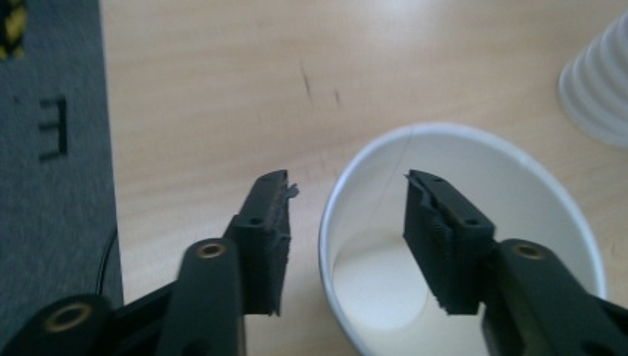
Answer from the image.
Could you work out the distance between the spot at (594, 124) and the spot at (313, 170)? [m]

Best guess: 0.222 metres.

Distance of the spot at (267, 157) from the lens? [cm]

The depth is 23.1 centimetres.

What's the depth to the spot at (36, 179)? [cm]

The camera is 105.9 centimetres from the spot at (36, 179).

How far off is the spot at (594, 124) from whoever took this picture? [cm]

About 24.8 centimetres.

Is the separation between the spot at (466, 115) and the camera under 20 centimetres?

no

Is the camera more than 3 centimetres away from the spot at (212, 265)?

yes

